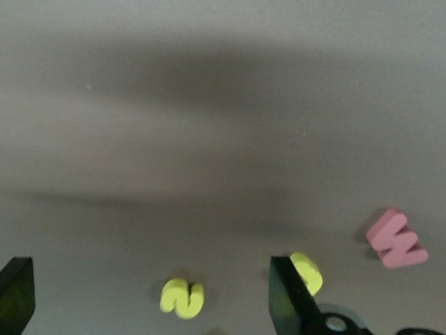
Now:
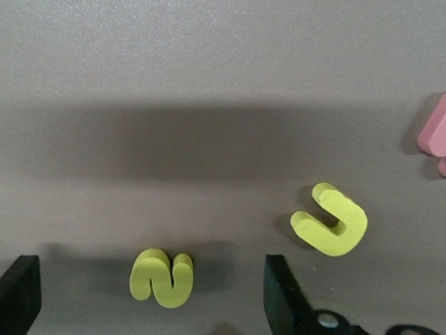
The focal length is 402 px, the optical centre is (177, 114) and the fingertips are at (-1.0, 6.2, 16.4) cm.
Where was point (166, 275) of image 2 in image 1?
[185, 298]
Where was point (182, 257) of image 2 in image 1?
[197, 287]
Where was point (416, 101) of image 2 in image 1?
[369, 212]
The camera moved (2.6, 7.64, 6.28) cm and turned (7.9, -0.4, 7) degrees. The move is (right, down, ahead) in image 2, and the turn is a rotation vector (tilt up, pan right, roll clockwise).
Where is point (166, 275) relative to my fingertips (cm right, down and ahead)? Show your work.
Same point in image 1: (185, 298)
Lens distortion: small
With the camera's turn undone = (185, 298) rotated by (-7.9, 0.4, -7) degrees = (216, 367)
Disparity in y = 367 − 275 = 92 px
Pixels from centre = 367 − 114 = 253 px
Depth = (focal length × move down − pixels from centre × move ahead) ÷ disparity = (402 × 7.64 − 253 × 6.28) ÷ 92 = (3071.28 − 1588.84) ÷ 92 = 1482.44 ÷ 92 = 16.1 cm
Right of the camera = (x − centre x) × depth ÷ focal length = (166 − 177) × 16.1 ÷ 402 = -0.4 cm
Down from the camera = (y − centre y) × depth ÷ focal length = (275 − 114) × 16.1 ÷ 402 = 6.4 cm
From the fingertips = (right, down, depth) − fingertips = (-0.4, 6.4, 16.1) − (-1.0, 6.2, 16.4) = (0.6, 0.2, -0.3) cm
Between the fingers? yes
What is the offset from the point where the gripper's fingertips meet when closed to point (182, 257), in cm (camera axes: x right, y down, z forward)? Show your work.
Same point in image 1: (197, 287)
Lens distortion: small
With the camera's turn undone = (197, 287) rotated by (-7.9, 0.4, -7) degrees = (227, 353)
Disparity in y = 353 − 257 = 96 px
Pixels from centre = 353 − 114 = 239 px
Depth = (focal length × move down − pixels from centre × move ahead) ÷ disparity = (402 × 7.64 − 239 × 6.28) ÷ 96 = (3071.28 − 1500.92) ÷ 96 = 1570.36 ÷ 96 = 16.4 cm
Right of the camera = (x − centre x) × depth ÷ focal length = (182 − 177) × 16.4 ÷ 402 = 0.2 cm
Down from the camera = (y − centre y) × depth ÷ focal length = (257 − 114) × 16.4 ÷ 402 = 5.8 cm
From the fingertips = (right, down, depth) − fingertips = (0.2, 5.8, 16.4) − (-1.0, 6.2, 16.4) = (1.2, -0.4, 0.0) cm
Between the fingers? yes
